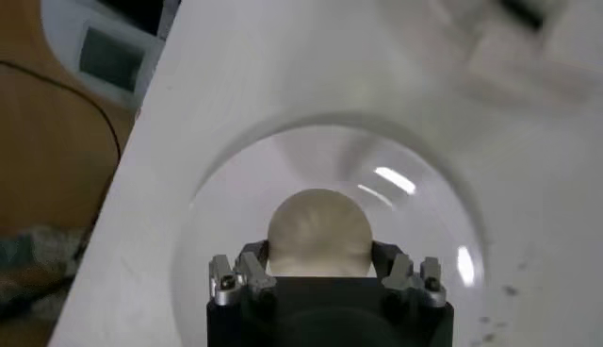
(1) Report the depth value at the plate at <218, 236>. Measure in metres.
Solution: 0.325 m from the camera.
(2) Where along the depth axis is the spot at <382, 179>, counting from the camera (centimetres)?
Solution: Its depth is about 31.7 cm.
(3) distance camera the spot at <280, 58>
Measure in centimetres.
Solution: Close to 32.6 cm.
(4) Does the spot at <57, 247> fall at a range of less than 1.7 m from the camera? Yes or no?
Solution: Yes
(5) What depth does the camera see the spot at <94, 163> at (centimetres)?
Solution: About 100.7 cm from the camera.
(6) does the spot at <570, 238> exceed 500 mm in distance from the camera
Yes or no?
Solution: No
